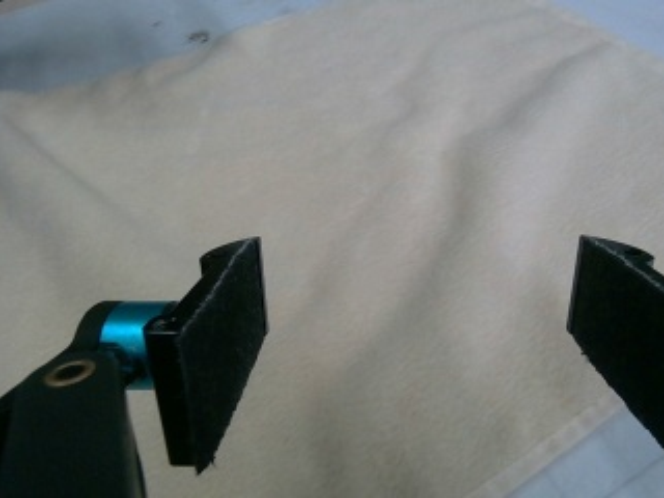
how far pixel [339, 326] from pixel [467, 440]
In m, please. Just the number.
0.063
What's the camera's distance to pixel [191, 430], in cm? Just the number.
7.1
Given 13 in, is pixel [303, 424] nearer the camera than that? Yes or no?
yes
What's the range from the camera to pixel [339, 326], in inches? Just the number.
7.1
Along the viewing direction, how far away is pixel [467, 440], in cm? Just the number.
14.5
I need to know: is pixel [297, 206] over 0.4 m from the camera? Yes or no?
no
